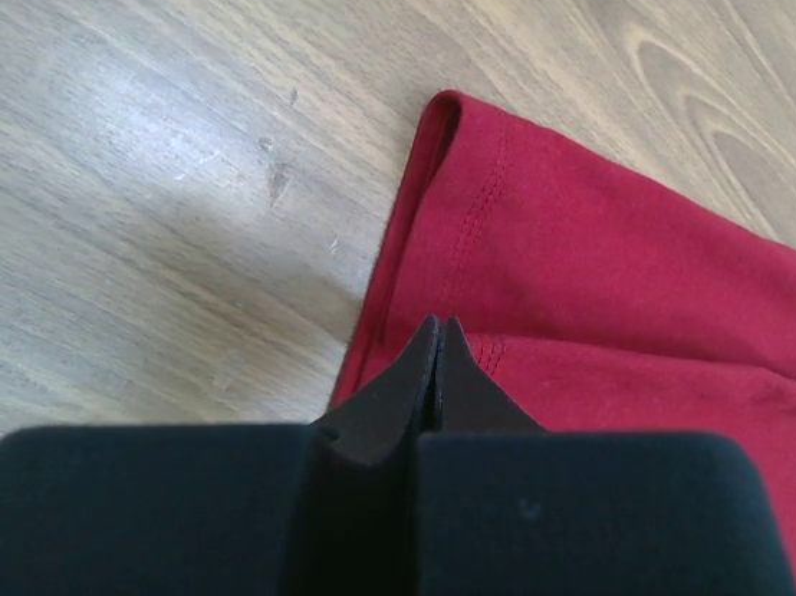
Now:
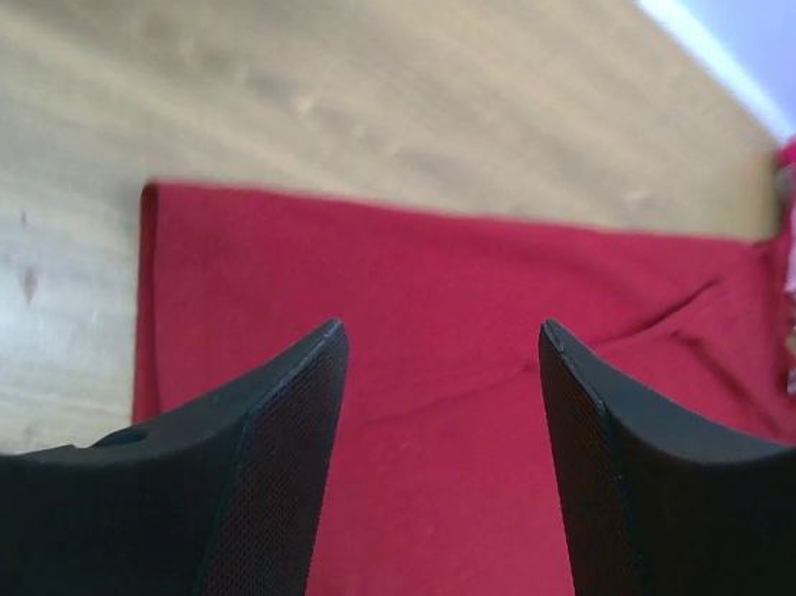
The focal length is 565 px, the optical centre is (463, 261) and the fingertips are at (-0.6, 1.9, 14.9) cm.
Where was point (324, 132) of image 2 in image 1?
[646, 82]
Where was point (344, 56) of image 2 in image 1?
out of view
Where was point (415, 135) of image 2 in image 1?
[742, 116]
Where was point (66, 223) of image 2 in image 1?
[336, 115]
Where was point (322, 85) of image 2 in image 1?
[665, 15]
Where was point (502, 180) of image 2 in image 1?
out of view
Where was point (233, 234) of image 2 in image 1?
[521, 189]
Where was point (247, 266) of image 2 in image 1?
[518, 231]
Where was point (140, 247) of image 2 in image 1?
[405, 170]
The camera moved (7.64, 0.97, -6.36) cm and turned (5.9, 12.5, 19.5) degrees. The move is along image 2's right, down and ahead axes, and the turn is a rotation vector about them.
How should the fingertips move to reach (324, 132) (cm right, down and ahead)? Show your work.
In image 1: (646, 82)
Lens distortion: small
Corrected for the turn = (646, 82) rotated by (-5.9, -12.5, -19.5) degrees = (460, 121)
Parallax in x = 460 − 324 = 136 px
Pixels from centre = 460 − 463 = -3 px
Depth = (focal length × move right − pixels from centre × move ahead) ÷ parallax = (565 × 7.64 − (-3) × (-6.36)) ÷ 136 = (4316.6 − 19.08) ÷ 136 = 4297.52 ÷ 136 = 31.6 cm
Right of the camera = (x − centre x) × depth ÷ focal length = (324 − 463) × 31.6 ÷ 565 = -7.8 cm
Down from the camera = (y − centre y) × depth ÷ focal length = (132 − 261) × 31.6 ÷ 565 = -7.2 cm
From the fingertips = (right, down, depth) − fingertips = (-7.8, -7.2, 31.6) − (-0.6, 1.9, 14.9) = (-7.2, -9.1, 16.7) cm
Between the fingers? no
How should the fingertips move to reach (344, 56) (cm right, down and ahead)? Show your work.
In image 1: out of view, so can't triangulate
Depth ≈ 33.1 cm
Right of the camera ≈ -7.1 cm
Down from the camera ≈ -12.1 cm
From the fingertips = (right, down, depth) − fingertips = (-7.1, -12.1, 33.1) − (-0.6, 1.9, 14.9) = (-6.5, -14.0, 18.2) cm
Between the fingers? no
